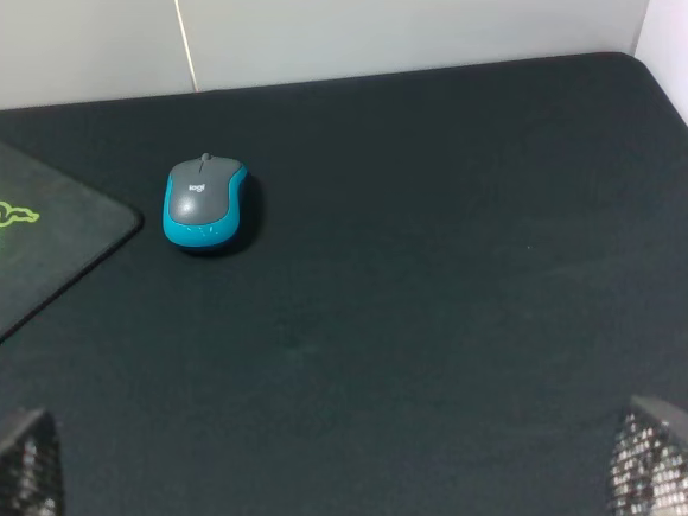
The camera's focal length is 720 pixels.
> What depth would a depth sensor at the camera report for the mouse?
0.502 m
> How far across, left or right, is the mouse from the jaws?
left by 0.065 m
